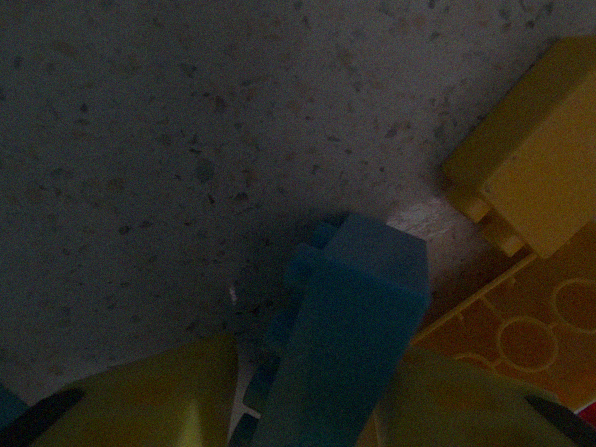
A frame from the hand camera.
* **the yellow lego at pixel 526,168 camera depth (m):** 0.08
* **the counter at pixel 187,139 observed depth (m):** 0.07
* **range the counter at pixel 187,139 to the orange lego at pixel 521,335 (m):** 0.09
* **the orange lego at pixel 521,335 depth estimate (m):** 0.09
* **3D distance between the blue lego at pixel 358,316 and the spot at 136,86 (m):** 0.06
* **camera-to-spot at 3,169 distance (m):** 0.07
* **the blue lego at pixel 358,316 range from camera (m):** 0.07
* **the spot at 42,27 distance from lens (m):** 0.06
